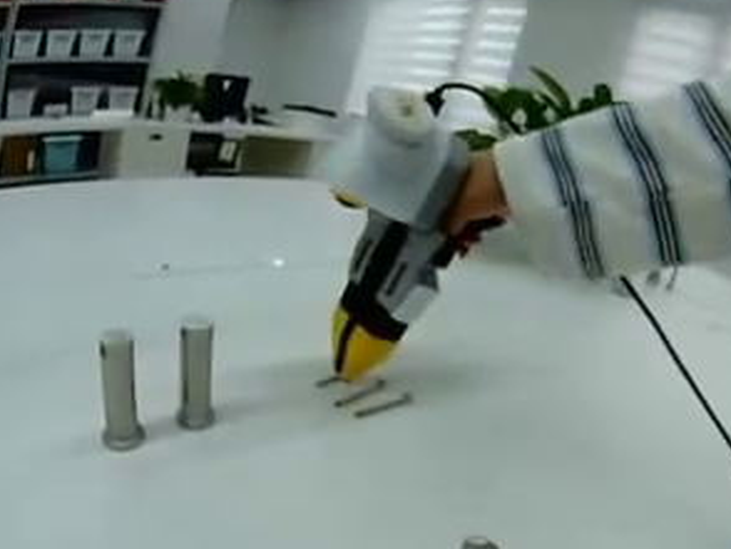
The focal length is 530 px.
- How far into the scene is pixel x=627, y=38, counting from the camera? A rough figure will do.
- About 2.40 m.
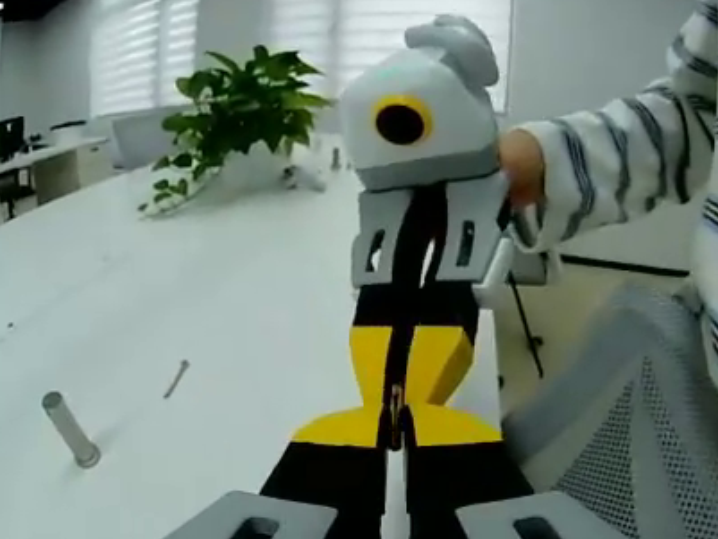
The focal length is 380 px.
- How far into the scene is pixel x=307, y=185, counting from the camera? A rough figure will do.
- About 0.93 m.
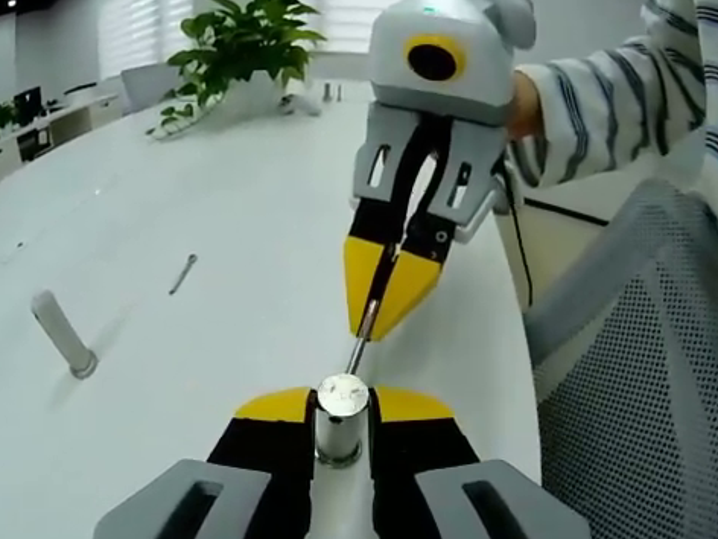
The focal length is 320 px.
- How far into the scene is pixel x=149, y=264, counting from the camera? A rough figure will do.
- About 0.26 m.
